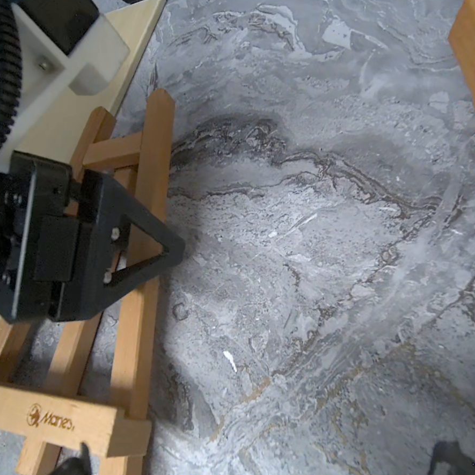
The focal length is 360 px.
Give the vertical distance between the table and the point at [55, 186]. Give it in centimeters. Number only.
10.1
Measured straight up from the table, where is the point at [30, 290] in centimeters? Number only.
9.1
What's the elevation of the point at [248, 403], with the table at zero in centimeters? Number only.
0.0
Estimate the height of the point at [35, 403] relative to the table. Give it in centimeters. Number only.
4.4
